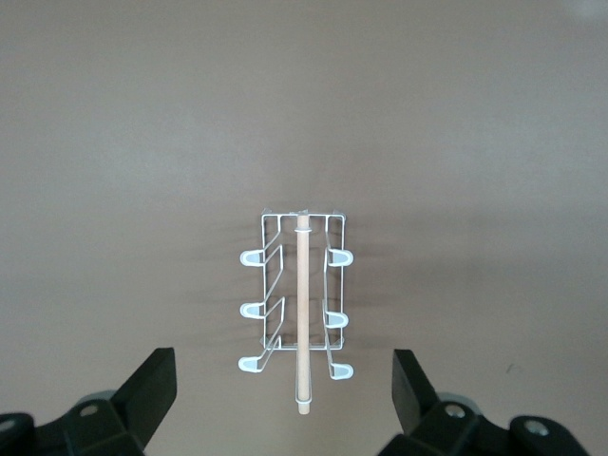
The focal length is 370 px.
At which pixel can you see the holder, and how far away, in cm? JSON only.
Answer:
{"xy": [298, 304], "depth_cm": 44.1}

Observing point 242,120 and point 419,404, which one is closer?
point 419,404

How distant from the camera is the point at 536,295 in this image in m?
0.617

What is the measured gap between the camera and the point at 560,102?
1.889 ft

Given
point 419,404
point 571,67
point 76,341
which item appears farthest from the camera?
point 76,341

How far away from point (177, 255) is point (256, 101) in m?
0.280

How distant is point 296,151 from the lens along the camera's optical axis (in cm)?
58.7

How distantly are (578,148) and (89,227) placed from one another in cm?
80.2

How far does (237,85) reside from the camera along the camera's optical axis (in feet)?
1.884

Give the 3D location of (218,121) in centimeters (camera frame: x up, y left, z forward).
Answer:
(17.6, 14.1, 58.1)

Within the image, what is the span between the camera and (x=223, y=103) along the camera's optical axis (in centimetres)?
57.8

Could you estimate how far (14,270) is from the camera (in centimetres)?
61.0

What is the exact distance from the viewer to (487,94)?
1.884ft

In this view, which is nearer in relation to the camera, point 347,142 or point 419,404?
point 419,404

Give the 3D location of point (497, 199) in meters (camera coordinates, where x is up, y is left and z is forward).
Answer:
(0.052, -0.310, 0.596)

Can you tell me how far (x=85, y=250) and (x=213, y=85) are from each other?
0.344 m

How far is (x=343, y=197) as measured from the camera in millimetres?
596

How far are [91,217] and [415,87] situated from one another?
56.1 cm
